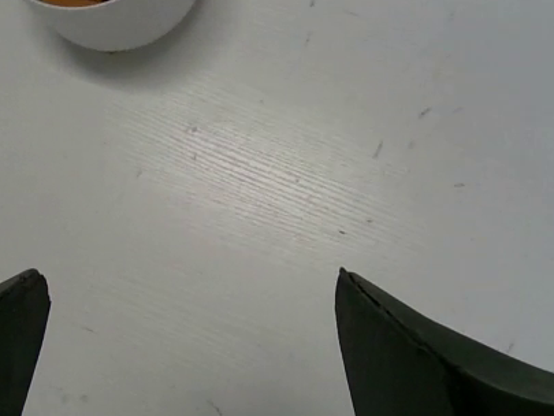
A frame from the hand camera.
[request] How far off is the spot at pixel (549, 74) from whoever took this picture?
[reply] 42.8 cm
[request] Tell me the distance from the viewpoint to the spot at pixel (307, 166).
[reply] 42.1 cm
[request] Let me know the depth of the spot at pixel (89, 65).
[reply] 43.7 cm
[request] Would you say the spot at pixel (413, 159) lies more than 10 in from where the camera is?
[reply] Yes
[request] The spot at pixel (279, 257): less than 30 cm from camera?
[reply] No
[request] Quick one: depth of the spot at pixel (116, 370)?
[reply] 40.0 cm
